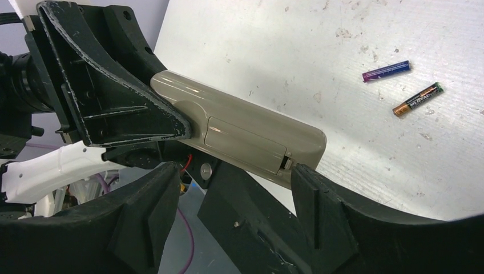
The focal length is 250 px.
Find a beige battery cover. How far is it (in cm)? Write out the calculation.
Pixel: (244, 133)
Edge pixels: (173, 105), (317, 164)
Size in the image = √((317 - 173)² + (164 - 105)²) = 156 px
Physical size ≈ 10.5 cm
Distance = focal length × physical size / size in the image = 250 × 10.5 / 156 = 16.8 cm
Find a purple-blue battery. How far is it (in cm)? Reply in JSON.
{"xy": [399, 68], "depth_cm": 24.3}
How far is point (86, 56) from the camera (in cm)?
16.0
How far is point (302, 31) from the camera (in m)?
0.333
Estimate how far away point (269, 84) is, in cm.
36.6
